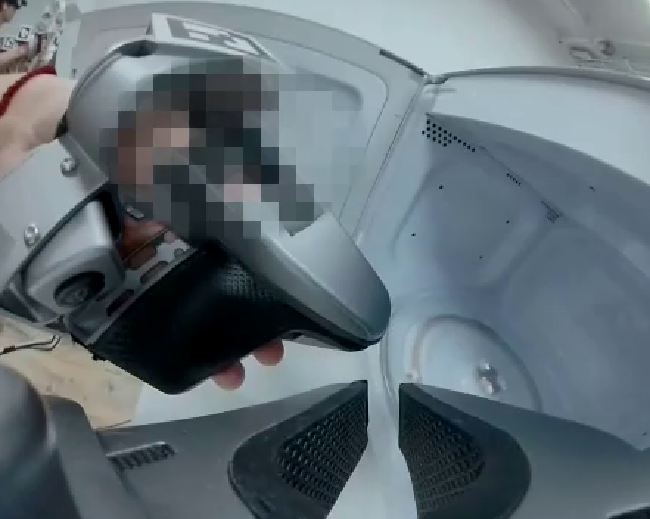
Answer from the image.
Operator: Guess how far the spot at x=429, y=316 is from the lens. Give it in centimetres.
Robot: 22.6 centimetres
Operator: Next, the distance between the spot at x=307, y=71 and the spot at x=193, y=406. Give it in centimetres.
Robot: 25.6 centimetres
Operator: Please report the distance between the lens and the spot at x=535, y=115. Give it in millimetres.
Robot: 54 millimetres
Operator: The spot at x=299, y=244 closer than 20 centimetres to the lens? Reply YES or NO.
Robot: YES
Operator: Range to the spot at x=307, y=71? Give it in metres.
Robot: 0.146 metres
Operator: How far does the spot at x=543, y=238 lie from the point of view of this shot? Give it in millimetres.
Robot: 219 millimetres
